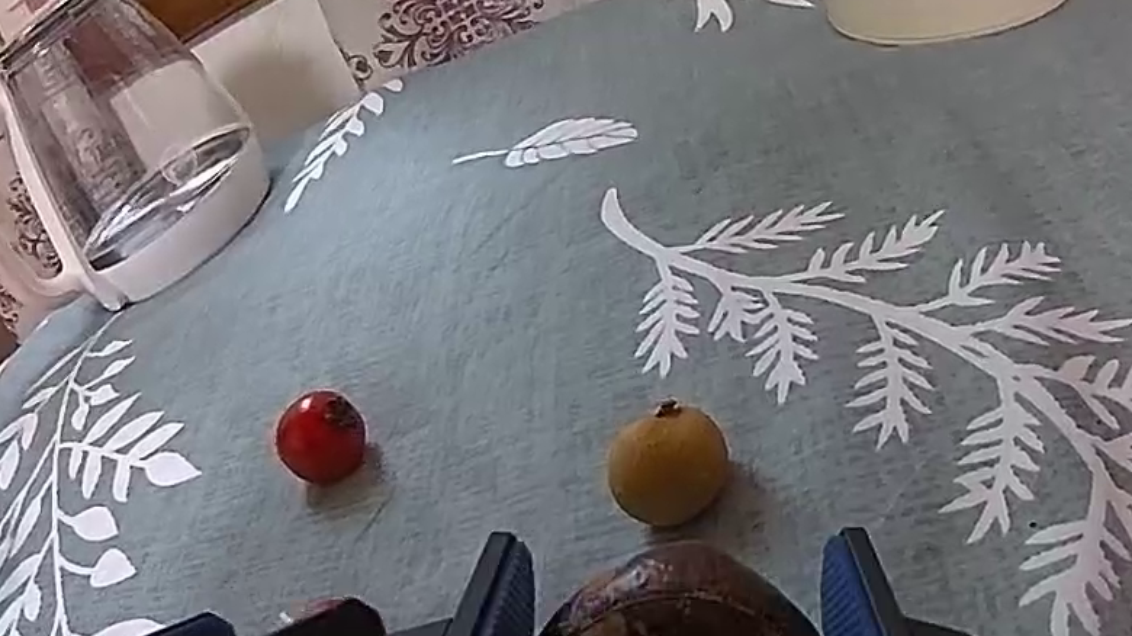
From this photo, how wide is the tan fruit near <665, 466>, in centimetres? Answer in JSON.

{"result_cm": 2.9}

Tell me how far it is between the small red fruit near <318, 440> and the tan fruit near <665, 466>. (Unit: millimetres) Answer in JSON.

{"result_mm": 125}

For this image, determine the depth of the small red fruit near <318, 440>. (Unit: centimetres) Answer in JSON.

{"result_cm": 26.1}

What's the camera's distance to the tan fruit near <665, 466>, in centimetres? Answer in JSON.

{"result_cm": 20.0}

